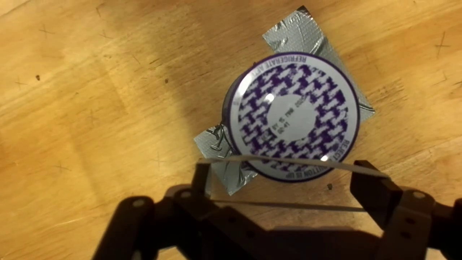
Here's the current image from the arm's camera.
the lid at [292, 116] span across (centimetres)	6.4
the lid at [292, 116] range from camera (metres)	0.136
